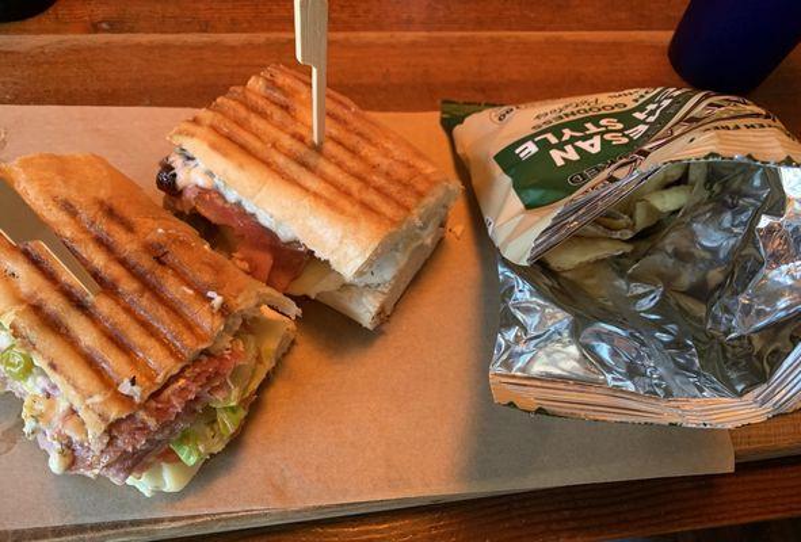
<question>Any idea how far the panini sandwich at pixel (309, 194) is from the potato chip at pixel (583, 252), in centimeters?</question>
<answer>11.7 centimeters</answer>
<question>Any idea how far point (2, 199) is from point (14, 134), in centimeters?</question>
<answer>13.5 centimeters</answer>
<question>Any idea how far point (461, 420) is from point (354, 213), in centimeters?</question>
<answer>9.7 centimeters</answer>
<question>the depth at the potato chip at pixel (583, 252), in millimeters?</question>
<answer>391 millimeters</answer>
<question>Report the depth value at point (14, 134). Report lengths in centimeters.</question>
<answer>44.1 centimeters</answer>
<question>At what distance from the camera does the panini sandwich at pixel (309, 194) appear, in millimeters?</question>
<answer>394 millimeters</answer>
